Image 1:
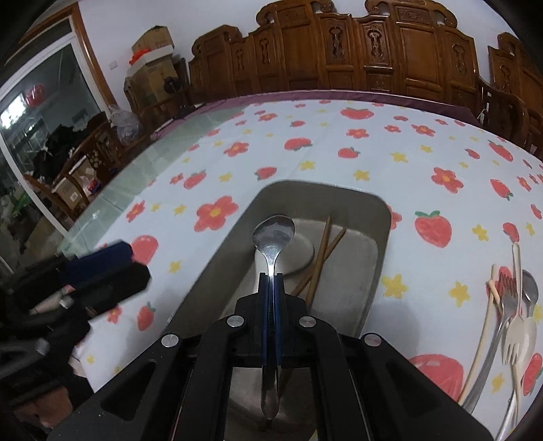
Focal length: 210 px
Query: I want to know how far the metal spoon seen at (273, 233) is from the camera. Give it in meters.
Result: Approx. 0.143 m
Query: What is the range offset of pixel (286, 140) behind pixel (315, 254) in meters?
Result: Approx. 0.175 m
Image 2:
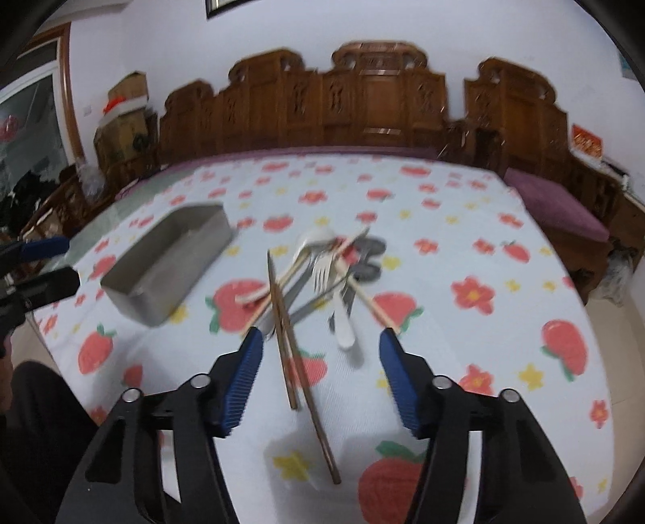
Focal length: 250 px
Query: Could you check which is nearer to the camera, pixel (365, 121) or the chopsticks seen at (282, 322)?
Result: The chopsticks seen at (282, 322)
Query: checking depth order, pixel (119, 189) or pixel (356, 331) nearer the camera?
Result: Pixel (356, 331)
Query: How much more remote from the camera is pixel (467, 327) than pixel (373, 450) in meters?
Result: Approx. 0.070 m
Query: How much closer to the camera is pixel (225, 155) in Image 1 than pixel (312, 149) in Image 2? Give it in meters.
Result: 0.819 m
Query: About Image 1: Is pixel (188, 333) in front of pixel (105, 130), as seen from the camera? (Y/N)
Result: Y
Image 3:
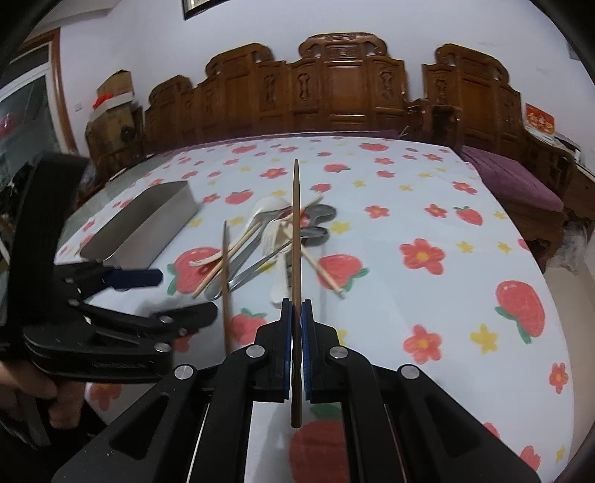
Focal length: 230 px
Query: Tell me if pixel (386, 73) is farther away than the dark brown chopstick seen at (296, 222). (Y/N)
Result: Y
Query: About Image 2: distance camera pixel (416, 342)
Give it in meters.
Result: Approx. 0.208 m
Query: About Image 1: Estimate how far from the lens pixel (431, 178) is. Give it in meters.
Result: Approx. 0.222 m
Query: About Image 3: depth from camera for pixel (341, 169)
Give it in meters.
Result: Approx. 0.425 m
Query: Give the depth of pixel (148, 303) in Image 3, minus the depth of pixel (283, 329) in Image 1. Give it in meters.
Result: 0.142 m
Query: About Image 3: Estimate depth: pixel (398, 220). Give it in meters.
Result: Approx. 0.280 m
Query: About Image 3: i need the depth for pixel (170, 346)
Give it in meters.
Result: Approx. 0.090 m
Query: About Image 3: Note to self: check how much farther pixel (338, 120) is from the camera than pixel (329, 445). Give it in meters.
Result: Approx. 1.032 m
